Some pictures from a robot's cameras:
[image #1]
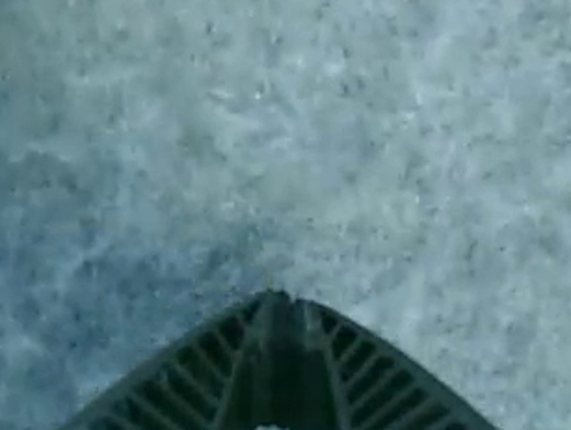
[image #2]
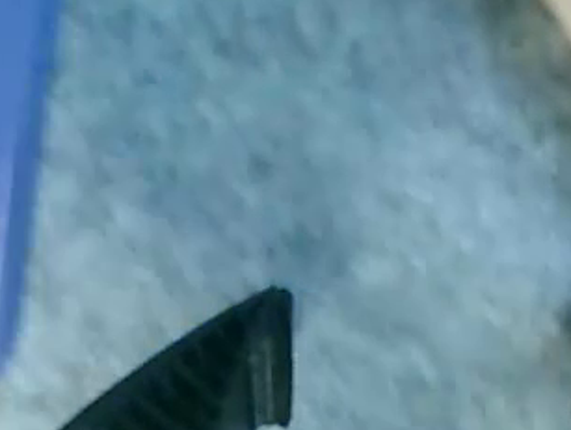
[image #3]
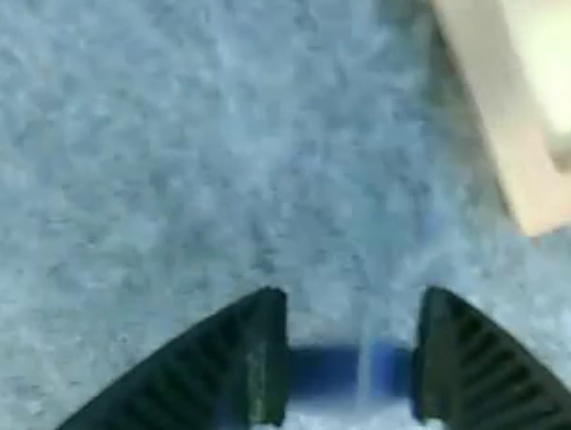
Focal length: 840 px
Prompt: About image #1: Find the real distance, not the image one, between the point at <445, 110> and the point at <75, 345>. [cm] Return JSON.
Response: {"value_cm": 7.4}

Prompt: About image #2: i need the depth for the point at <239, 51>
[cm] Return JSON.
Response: {"value_cm": 9.3}

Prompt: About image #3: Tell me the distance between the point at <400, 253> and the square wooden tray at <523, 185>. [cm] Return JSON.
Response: {"value_cm": 2.8}

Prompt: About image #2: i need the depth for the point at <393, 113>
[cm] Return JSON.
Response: {"value_cm": 9.6}

